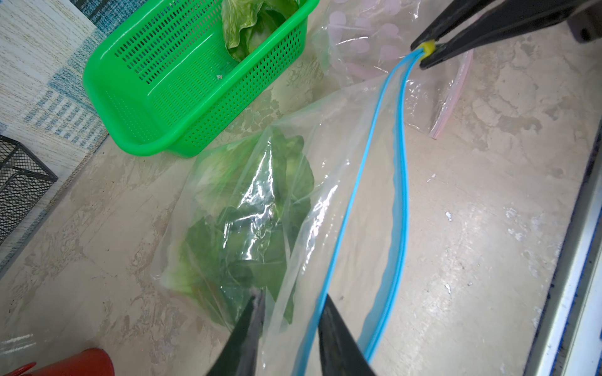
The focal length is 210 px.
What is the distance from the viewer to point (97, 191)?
392 mm

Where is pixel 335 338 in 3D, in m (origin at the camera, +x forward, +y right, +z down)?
(0.068, 0.014, 0.047)

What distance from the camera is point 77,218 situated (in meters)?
0.38

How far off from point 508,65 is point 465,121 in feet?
0.36

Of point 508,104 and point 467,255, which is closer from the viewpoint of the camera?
point 467,255

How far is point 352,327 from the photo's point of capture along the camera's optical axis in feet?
0.82

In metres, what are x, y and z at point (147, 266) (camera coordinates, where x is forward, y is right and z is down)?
(0.328, -0.224, 0.123)

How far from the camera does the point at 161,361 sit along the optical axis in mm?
283

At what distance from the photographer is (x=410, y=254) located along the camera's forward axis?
26.1cm

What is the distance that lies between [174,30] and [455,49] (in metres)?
0.47

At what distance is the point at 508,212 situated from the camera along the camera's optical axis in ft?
0.83

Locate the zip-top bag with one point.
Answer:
(342, 136)

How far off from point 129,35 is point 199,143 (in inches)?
8.97

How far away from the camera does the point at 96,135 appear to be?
1.436 ft

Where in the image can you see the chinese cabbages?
[248, 228]

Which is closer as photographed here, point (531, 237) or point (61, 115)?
point (531, 237)

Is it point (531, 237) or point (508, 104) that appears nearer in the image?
point (531, 237)

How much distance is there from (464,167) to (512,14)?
210mm

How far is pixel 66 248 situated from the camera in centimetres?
36.7
